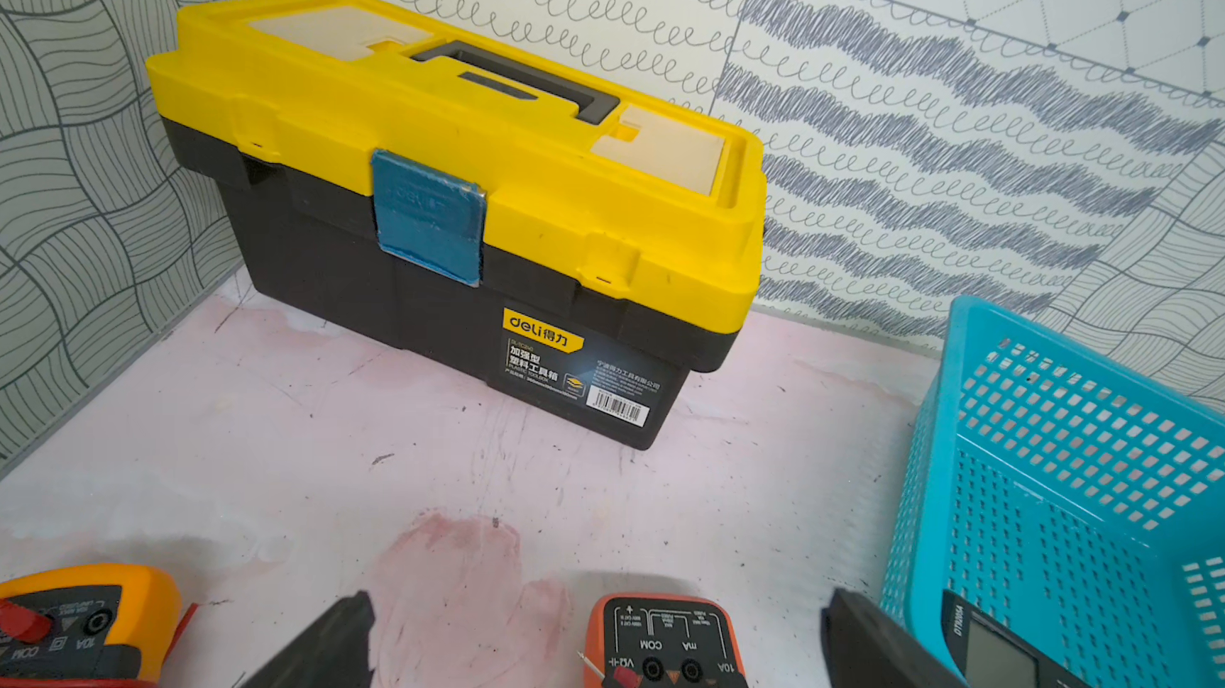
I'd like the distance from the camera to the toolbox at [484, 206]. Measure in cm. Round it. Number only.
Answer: 25
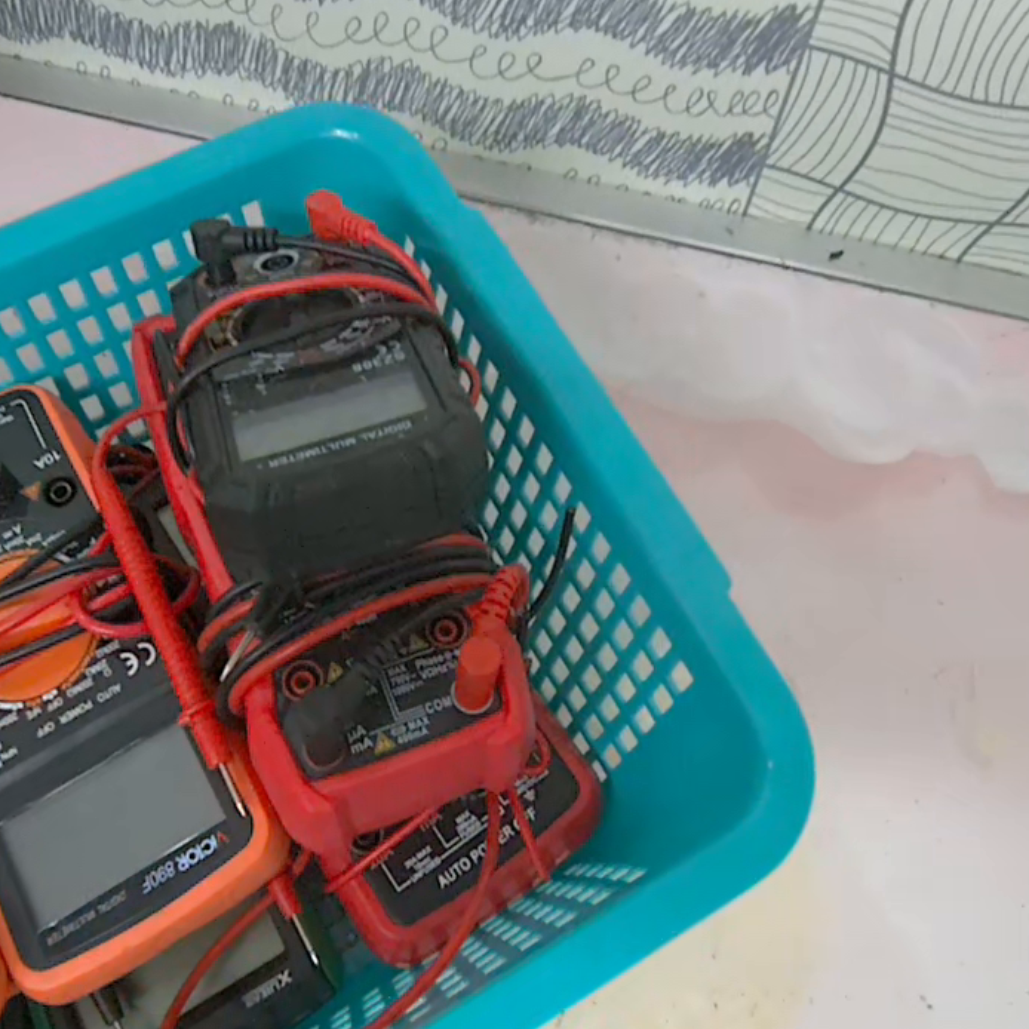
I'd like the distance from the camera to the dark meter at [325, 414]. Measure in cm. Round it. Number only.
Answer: 23
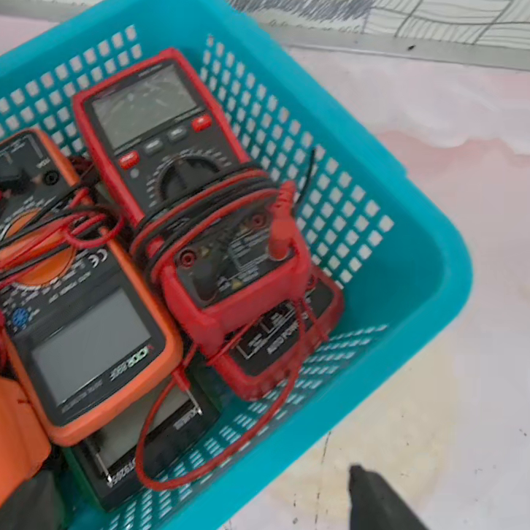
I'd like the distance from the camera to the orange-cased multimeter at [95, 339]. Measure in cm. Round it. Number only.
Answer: 25
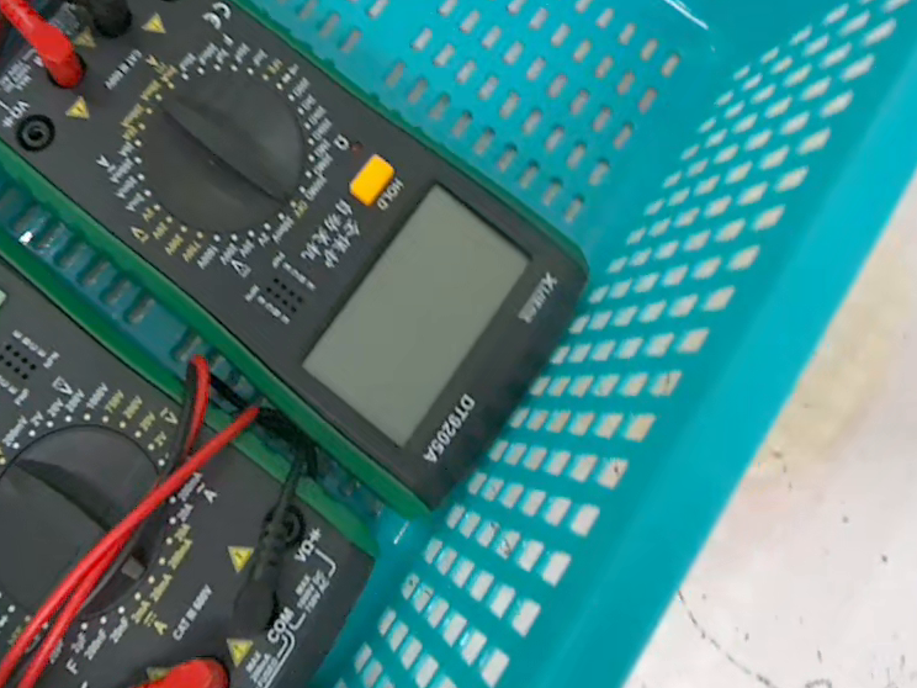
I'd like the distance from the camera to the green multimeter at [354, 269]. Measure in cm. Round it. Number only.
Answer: 23
